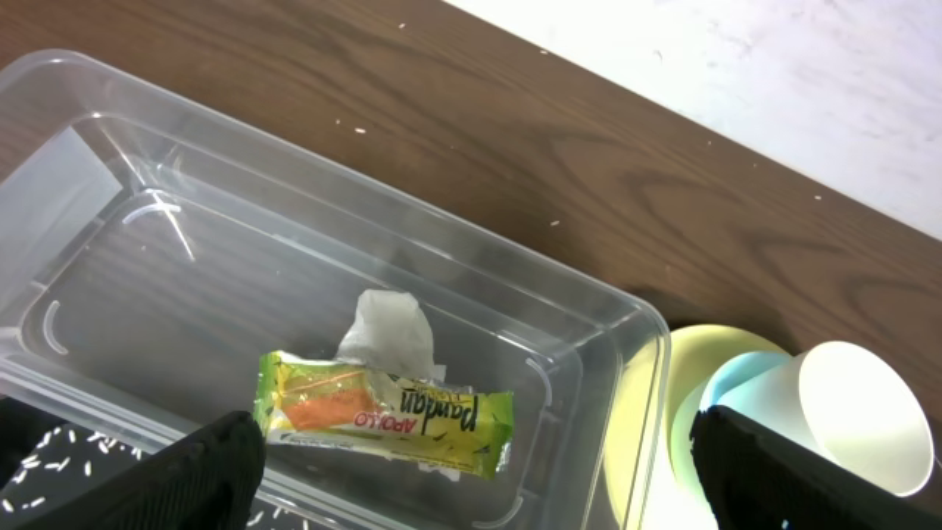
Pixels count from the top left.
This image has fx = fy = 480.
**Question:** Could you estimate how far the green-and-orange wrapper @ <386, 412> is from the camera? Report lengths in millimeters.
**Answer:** Estimated at 242 millimeters.

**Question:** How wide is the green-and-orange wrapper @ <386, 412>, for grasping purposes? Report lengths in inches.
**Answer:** 1.5 inches, roughly.

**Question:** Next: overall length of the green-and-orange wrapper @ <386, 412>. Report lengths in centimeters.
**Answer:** I'd say 13.1 centimeters.

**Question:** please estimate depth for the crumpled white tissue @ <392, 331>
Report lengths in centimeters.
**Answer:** It's 26.7 centimeters away.

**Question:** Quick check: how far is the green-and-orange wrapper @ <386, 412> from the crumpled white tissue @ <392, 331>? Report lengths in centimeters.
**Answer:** About 4.5 centimeters.

